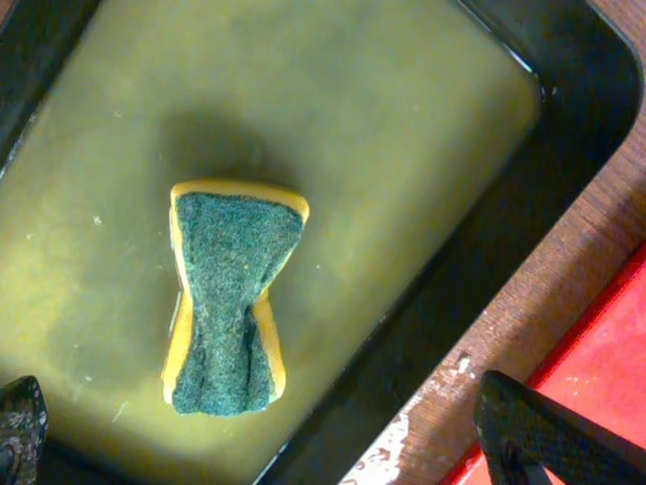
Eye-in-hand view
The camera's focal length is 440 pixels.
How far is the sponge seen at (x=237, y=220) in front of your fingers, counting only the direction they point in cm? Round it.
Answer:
roughly 8 cm
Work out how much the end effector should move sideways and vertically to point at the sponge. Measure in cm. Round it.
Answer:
left: 1 cm, up: 1 cm
